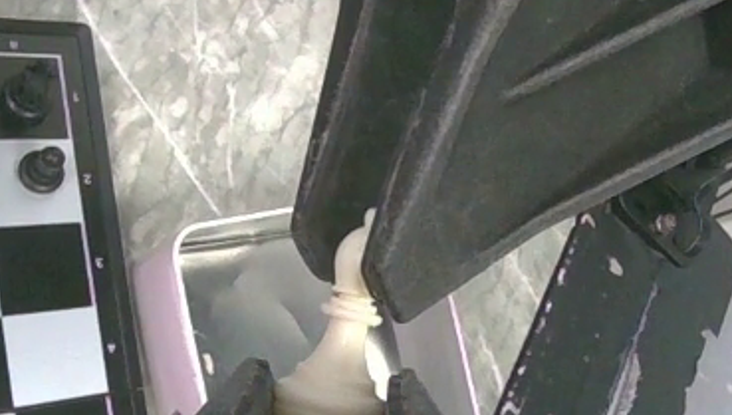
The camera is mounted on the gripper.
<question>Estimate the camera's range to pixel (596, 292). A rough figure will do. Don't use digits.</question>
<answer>forty-six centimetres</answer>
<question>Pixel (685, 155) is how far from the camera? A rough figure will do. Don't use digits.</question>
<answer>fourteen centimetres</answer>
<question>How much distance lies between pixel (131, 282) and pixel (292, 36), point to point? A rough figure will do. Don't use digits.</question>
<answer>fourteen centimetres</answer>
